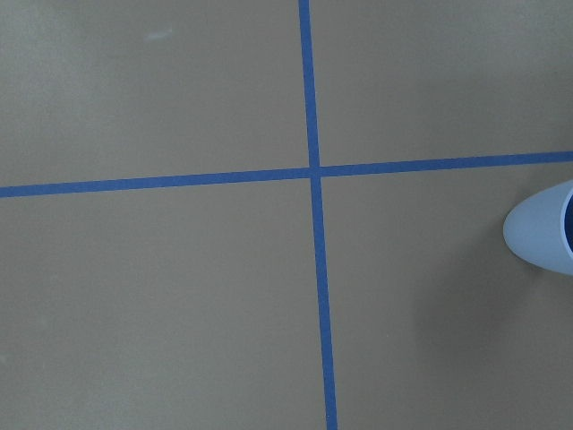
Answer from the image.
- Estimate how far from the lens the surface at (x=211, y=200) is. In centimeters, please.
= 39.6
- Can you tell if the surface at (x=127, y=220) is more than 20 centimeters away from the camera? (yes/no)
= Yes.
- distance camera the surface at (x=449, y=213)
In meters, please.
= 0.395
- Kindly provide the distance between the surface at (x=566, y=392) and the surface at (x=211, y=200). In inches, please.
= 15.0
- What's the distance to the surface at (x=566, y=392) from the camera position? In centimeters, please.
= 38.8
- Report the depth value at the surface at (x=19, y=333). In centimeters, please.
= 39.2
